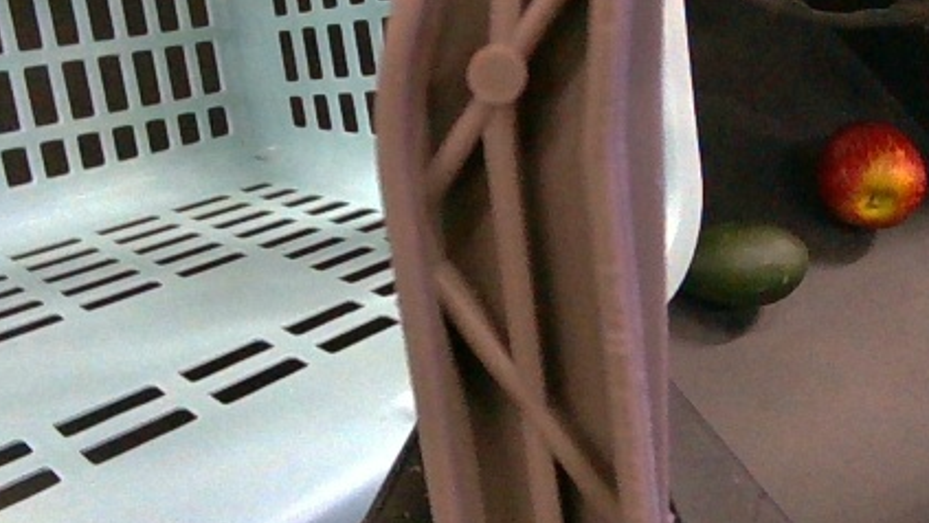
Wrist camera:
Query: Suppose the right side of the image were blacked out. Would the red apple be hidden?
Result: Yes.
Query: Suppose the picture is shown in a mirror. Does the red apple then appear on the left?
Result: Yes.
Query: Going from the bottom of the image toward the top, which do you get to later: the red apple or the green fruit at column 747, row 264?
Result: The red apple.
